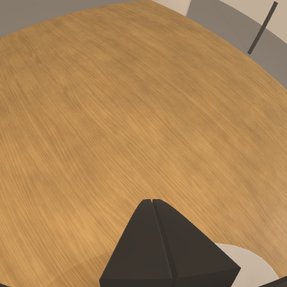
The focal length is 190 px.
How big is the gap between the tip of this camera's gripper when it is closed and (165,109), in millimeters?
198

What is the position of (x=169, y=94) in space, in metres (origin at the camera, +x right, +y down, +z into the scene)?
(0.042, -0.079, 0.300)

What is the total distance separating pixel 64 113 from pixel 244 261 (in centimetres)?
29.2

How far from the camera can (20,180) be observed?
18.8cm

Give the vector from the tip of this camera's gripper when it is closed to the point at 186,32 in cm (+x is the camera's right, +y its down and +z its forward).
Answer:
(11.3, -33.2, 34.0)

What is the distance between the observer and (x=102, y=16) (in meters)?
0.428

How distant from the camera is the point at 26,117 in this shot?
0.232 m

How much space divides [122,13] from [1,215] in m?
0.544

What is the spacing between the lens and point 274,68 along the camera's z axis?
6.108ft

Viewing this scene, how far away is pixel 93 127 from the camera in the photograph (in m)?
0.243

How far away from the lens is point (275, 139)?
0.299 meters

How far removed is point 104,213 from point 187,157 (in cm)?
12.4

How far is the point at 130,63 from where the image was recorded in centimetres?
32.7

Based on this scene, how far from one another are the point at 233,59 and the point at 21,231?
1.762ft

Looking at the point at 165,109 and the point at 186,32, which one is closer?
the point at 165,109

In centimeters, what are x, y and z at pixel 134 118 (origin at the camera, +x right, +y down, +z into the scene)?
(-1.3, -3.4, 26.2)

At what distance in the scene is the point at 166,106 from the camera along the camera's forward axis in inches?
11.22

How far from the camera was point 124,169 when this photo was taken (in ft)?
0.723

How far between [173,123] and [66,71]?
0.644 ft

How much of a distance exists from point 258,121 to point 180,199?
0.737ft

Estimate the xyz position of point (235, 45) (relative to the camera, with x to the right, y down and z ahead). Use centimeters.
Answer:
(111.1, -114.6, 190.8)
